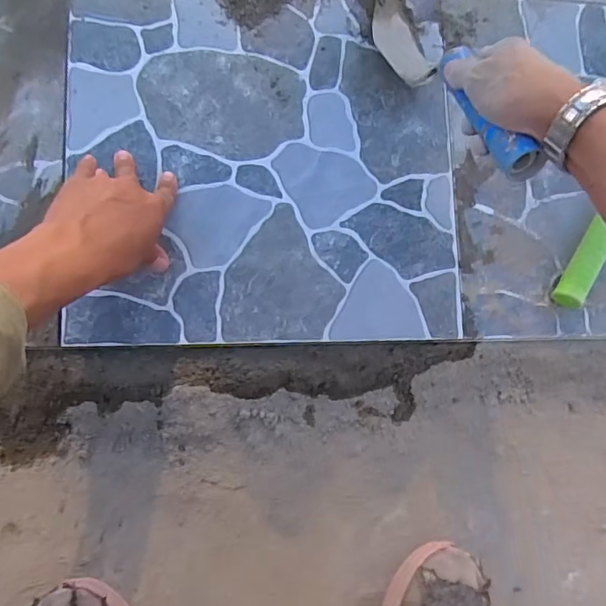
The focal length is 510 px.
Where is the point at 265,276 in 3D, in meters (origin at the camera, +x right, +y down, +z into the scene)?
(-0.037, -0.026, 0.516)

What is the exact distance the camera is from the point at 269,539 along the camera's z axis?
50.3 cm

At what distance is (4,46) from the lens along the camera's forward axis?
51.9cm

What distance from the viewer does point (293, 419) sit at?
20.55 inches

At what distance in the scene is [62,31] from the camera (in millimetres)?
529

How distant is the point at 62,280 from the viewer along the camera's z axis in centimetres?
33.4

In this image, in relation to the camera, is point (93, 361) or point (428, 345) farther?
point (428, 345)

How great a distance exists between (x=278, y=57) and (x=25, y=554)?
562 millimetres

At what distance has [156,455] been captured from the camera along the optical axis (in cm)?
49.9

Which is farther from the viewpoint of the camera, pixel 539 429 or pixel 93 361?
pixel 539 429

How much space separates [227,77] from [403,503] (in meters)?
0.487

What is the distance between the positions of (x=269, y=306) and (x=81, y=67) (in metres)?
0.307

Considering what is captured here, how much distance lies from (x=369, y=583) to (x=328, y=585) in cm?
4.3

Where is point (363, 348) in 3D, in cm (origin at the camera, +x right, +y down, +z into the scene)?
(6.3, 4.8, 52.6)

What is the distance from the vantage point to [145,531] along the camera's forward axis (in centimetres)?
49.1

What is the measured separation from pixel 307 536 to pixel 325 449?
0.088 metres

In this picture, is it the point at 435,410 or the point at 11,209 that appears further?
the point at 435,410

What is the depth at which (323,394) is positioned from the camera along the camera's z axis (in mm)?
527

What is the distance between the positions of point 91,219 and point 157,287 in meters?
0.130

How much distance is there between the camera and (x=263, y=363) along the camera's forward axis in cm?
50.7

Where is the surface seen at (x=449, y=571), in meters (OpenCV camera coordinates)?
(0.145, 0.265, 0.488)
